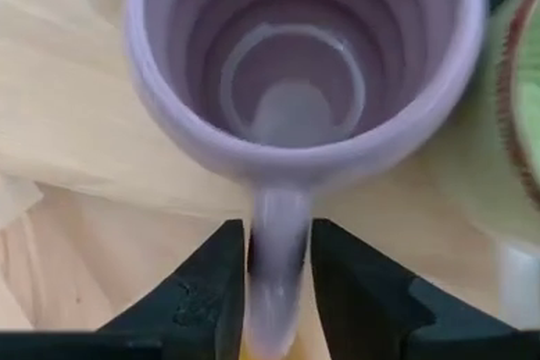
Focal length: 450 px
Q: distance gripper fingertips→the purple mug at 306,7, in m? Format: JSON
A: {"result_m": 0.071}
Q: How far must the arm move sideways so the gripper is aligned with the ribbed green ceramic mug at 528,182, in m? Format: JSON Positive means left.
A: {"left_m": -0.052}
